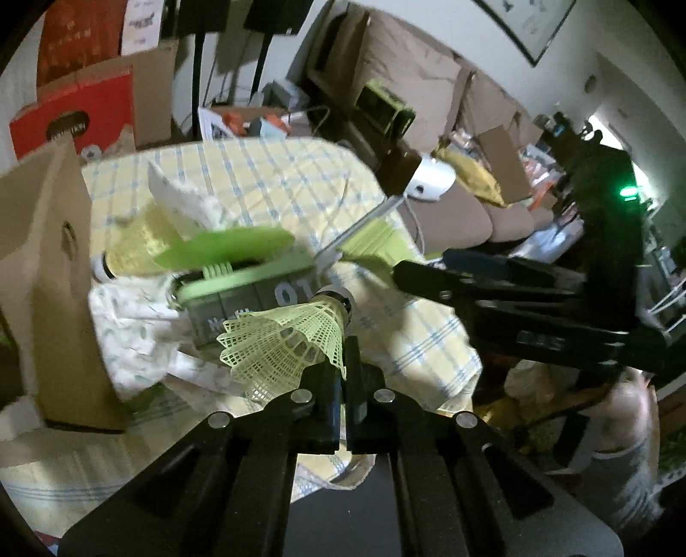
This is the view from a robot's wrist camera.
what is distance between the spot at 528,212 and the spot at 212,187
Use cm. -> Around 154.1 cm, point to point.
distance from the spot at 236,386 to the spot at 279,381 in cm? -> Roughly 3.7 cm in a straight line.
Is it more than 20 cm from the camera to the spot at 279,381? (Y/N) -> N
